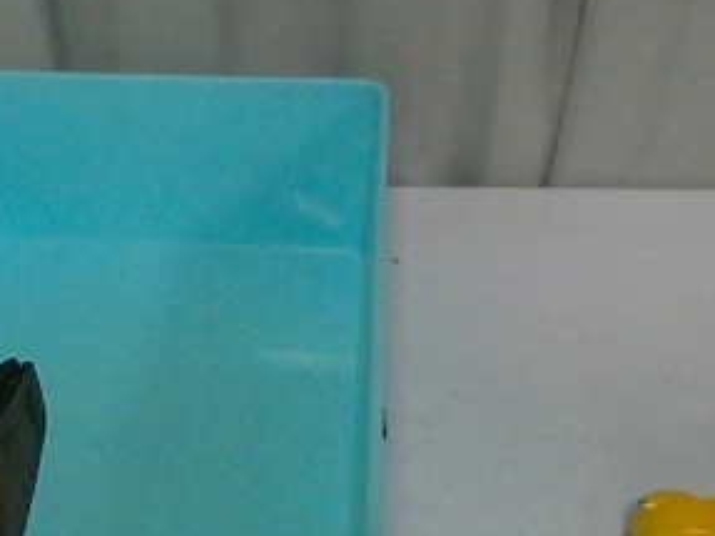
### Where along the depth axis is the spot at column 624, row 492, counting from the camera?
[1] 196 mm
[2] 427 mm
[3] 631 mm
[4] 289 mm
[2] 427 mm

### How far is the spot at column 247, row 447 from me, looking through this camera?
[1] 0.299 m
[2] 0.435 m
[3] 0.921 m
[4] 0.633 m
[2] 0.435 m

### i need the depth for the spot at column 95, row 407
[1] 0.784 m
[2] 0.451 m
[2] 0.451 m

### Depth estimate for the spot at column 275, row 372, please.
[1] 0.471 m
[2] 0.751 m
[1] 0.471 m

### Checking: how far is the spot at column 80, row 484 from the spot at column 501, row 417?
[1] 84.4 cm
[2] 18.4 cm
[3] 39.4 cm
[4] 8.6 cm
[2] 18.4 cm

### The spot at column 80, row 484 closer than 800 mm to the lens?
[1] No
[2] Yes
[2] Yes

